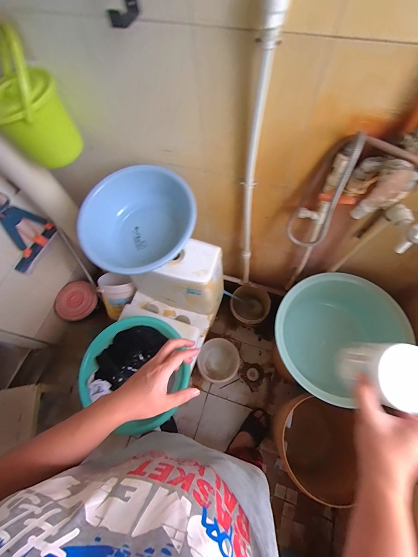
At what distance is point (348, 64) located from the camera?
434 mm

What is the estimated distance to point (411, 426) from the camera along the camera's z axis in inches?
11.52

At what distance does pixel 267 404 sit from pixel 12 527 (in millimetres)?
1196

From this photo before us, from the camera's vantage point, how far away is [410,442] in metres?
0.283

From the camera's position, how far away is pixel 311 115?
522 millimetres

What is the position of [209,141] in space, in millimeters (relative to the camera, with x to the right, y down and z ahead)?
(1, -364, 657)

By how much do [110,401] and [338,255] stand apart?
2.735 feet

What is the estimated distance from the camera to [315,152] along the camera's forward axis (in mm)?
591

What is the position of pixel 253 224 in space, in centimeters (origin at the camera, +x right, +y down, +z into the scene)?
(16.9, -20.4, 93.7)

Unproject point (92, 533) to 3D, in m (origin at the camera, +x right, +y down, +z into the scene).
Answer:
(-0.104, 0.228, 0.220)

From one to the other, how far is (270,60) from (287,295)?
671 millimetres

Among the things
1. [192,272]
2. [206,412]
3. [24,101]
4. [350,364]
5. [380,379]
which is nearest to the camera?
[380,379]

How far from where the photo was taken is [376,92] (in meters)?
0.455

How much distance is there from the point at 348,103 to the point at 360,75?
5.0 centimetres

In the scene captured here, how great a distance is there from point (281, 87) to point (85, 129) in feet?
1.864

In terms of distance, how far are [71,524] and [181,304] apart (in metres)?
0.813

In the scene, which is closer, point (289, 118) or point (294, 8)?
point (294, 8)

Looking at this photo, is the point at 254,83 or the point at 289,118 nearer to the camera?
the point at 254,83

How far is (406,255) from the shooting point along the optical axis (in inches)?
32.46

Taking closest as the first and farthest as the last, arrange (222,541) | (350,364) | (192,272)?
(222,541)
(350,364)
(192,272)

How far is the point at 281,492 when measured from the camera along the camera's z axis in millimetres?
1075

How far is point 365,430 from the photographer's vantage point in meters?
0.315

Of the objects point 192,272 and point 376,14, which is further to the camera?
point 192,272
